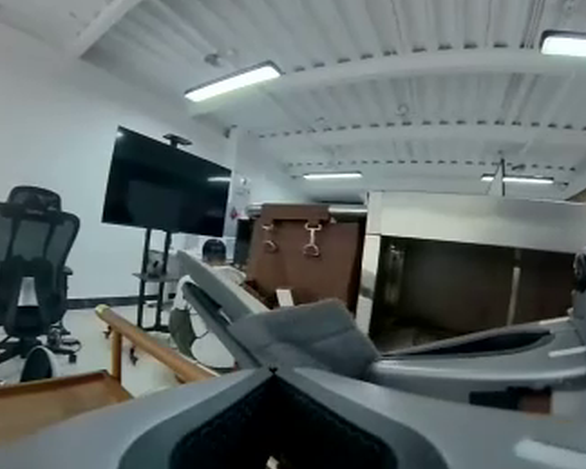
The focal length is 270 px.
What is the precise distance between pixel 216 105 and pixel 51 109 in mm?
1982

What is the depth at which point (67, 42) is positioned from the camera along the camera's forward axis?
194.4 centimetres

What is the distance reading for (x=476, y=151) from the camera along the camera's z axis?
4.004 m

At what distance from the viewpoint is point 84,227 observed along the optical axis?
2.391 m

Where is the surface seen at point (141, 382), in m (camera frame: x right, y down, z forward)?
(-0.921, 0.925, 1.403)

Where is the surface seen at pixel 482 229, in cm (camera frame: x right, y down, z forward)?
(29.9, -1.0, 39.0)

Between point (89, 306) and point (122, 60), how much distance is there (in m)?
2.853

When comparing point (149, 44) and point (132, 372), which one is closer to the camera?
point (132, 372)

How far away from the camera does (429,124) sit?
3.528 meters

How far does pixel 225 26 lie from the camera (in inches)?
82.41

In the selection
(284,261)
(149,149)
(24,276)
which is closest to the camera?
(284,261)

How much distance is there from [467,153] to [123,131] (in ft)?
15.927

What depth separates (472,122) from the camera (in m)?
3.197

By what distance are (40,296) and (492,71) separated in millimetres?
3736

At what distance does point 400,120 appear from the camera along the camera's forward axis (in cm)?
354.9

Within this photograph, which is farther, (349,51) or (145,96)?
(145,96)

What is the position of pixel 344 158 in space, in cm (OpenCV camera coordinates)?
(102.6, -150.0, 527.0)

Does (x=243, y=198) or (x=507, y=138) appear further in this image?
(x=243, y=198)

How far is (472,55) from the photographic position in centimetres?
196.4

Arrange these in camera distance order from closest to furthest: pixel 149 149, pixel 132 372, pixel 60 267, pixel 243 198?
pixel 60 267 → pixel 132 372 → pixel 149 149 → pixel 243 198

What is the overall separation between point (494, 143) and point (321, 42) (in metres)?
3.133

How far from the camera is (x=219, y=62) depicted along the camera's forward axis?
7.136ft

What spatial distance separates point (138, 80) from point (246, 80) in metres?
1.582
